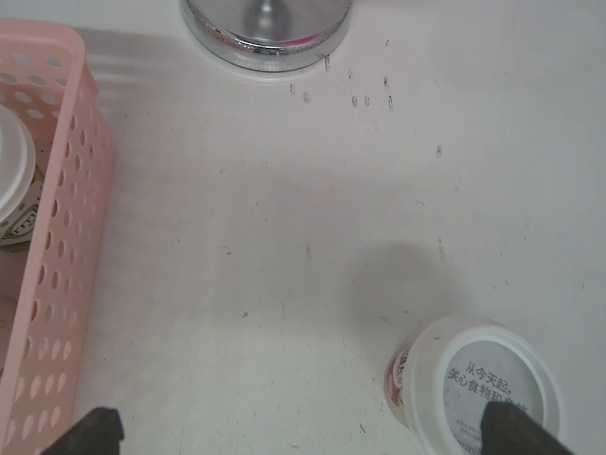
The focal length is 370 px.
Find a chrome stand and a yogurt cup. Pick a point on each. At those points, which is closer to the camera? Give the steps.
Chrome stand: at (266, 8), depth: about 30.2 cm
Yogurt cup: at (461, 388), depth: about 18.0 cm
Depths: 18.0 < 30.2
Answer: yogurt cup
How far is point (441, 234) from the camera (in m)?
0.279
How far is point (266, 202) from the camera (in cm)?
26.8
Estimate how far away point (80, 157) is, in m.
0.193
